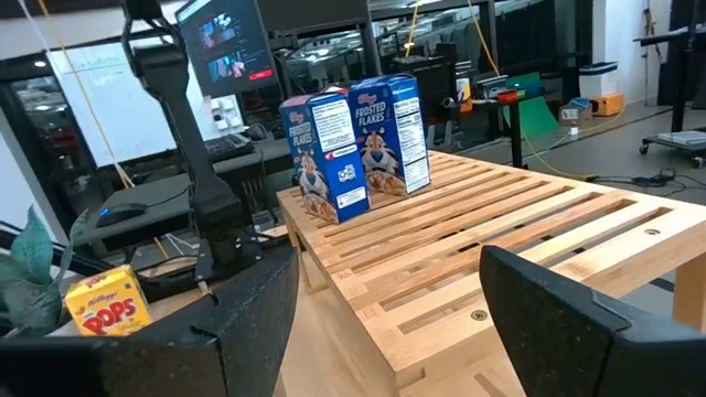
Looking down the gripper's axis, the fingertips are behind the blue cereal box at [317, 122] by 248mm.
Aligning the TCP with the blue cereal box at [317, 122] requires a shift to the left.
